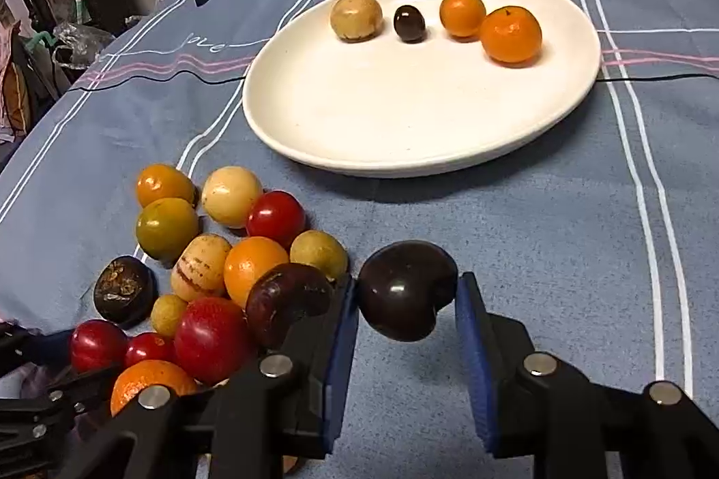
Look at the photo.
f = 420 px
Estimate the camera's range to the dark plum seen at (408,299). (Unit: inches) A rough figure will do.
~4 inches
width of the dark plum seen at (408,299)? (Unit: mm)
~26 millimeters
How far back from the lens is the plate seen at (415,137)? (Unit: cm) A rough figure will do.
~26 centimeters
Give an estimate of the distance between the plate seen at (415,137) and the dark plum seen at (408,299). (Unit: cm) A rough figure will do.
~16 centimeters
